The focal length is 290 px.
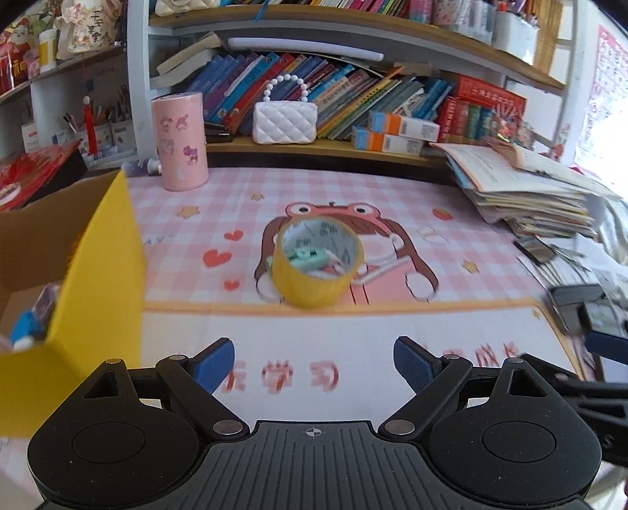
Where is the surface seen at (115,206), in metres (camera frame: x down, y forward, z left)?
(-0.056, 0.206, 0.173)

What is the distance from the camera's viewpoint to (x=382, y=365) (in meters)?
0.235

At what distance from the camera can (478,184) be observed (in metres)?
0.376

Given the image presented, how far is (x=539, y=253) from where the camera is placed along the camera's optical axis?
1.242ft

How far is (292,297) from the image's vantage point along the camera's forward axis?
10.71 inches

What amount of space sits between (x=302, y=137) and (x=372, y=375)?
1.538 ft

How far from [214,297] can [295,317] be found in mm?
84

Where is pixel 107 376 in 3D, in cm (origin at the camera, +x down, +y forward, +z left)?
(3.5, 7.4, 6.9)

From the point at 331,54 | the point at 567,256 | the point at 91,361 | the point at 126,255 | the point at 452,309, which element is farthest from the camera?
the point at 331,54

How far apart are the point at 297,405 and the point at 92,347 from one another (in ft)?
0.483

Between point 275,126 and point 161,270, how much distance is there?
35.8 centimetres

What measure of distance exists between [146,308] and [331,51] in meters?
0.546

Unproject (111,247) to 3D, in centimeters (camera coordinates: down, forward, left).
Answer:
(-1.8, 19.0, 16.1)

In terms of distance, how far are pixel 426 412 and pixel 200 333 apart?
0.222 m

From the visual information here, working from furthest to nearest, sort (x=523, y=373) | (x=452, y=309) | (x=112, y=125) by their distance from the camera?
(x=112, y=125)
(x=452, y=309)
(x=523, y=373)

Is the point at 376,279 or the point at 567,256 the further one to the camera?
the point at 567,256

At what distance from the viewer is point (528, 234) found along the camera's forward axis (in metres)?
0.422

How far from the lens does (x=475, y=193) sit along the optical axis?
428mm

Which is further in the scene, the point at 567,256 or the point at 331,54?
the point at 331,54

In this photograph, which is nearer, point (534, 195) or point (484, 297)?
point (484, 297)

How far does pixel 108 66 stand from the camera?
559mm

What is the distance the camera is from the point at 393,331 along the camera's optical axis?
263 millimetres

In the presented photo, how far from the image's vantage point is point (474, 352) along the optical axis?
0.246m
